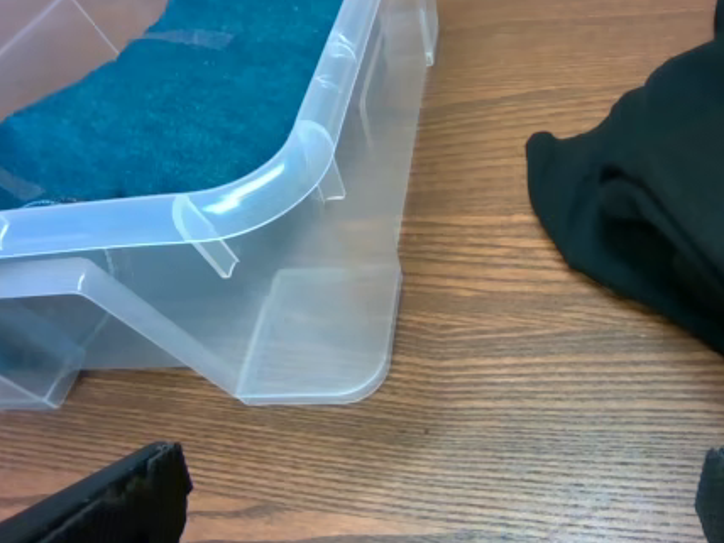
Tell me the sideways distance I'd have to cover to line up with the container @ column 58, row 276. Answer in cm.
Left 11.3 cm.
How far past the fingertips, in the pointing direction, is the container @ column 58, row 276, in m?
Approximately 0.072 m.
